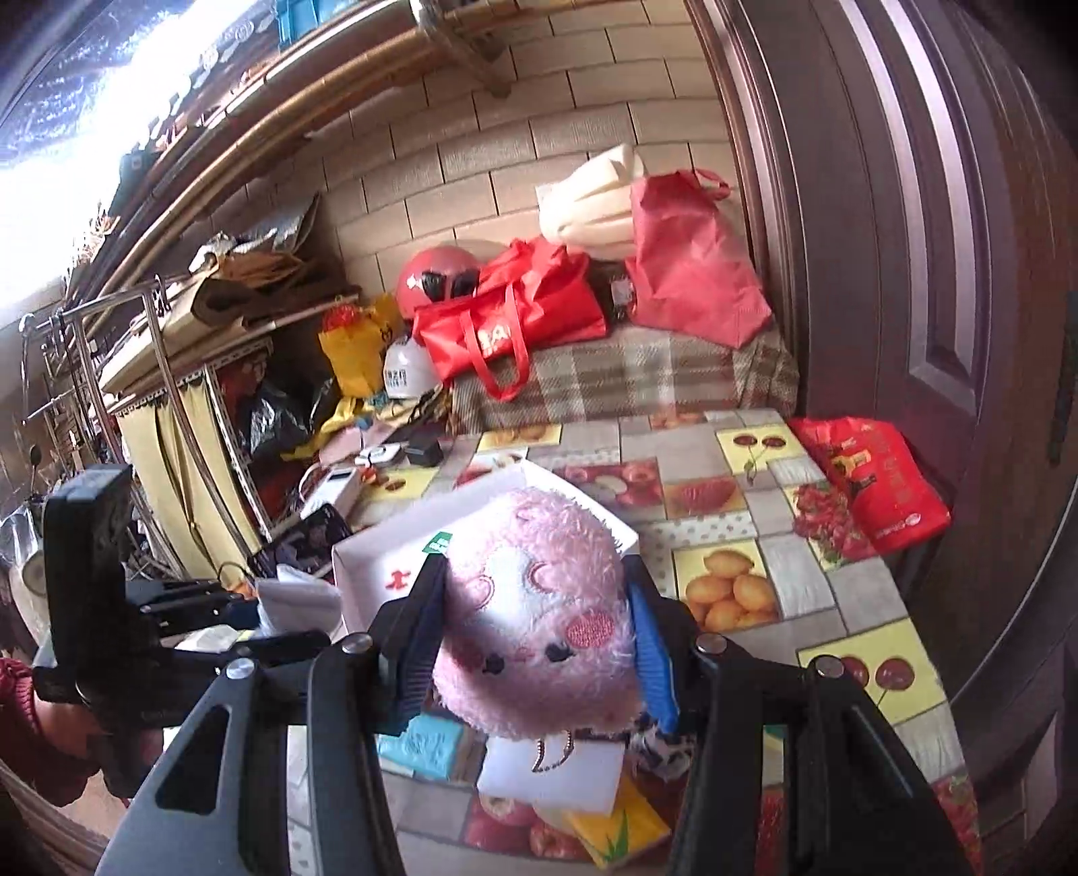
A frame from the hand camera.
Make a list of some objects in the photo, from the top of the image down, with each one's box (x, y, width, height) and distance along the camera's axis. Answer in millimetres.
red plastic bag: [626, 170, 145, 178]; 668 mm
red tote bag: [413, 237, 193, 164]; 759 mm
red helmet: [395, 245, 85, 75]; 904 mm
yellow bag: [319, 295, 84, 104]; 986 mm
white helmet: [383, 338, 57, 61]; 1005 mm
yellow bag: [280, 396, 82, 65]; 1068 mm
white cardboard box: [332, 460, 307, 172]; 509 mm
white rectangular card: [476, 734, 149, 81]; 198 mm

